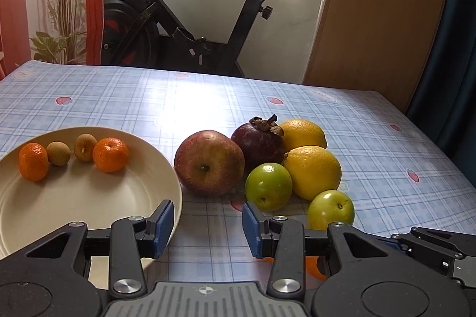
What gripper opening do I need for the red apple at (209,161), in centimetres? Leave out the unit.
6.3
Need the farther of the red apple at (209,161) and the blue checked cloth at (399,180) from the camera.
blue checked cloth
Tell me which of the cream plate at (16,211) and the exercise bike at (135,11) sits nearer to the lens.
cream plate
